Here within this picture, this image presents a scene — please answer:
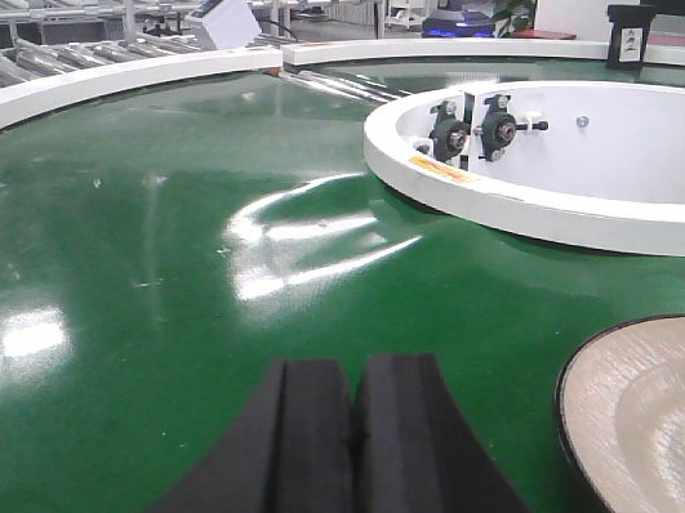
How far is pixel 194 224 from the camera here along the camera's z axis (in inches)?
22.61

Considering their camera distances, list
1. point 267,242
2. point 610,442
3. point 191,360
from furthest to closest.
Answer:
point 267,242
point 191,360
point 610,442

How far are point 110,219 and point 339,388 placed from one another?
522 mm

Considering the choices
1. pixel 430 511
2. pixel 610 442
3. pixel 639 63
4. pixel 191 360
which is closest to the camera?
pixel 430 511

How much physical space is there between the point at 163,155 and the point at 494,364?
517mm

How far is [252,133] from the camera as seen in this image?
0.86 meters

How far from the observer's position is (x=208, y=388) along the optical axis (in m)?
0.36

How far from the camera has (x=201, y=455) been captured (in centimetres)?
31.9

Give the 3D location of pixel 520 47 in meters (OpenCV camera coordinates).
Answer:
(0.420, -0.495, 1.491)

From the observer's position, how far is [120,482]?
302mm

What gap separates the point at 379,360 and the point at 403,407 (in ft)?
0.04

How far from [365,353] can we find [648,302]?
0.703 ft

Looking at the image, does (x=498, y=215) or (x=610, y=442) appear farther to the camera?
(x=498, y=215)

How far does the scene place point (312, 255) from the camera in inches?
20.58

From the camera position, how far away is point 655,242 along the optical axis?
51.4 centimetres

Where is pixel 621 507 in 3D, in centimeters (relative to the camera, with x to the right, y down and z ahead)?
(11.1, 10.0, 25.7)

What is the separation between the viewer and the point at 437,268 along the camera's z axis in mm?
503

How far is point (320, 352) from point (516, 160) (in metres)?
0.74

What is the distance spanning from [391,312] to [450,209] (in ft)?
0.59

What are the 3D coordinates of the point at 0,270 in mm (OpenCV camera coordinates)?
(-259, 10, 488)

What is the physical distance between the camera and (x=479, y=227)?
22.77 inches

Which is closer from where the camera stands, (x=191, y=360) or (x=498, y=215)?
(x=191, y=360)

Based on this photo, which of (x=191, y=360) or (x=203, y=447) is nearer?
(x=203, y=447)
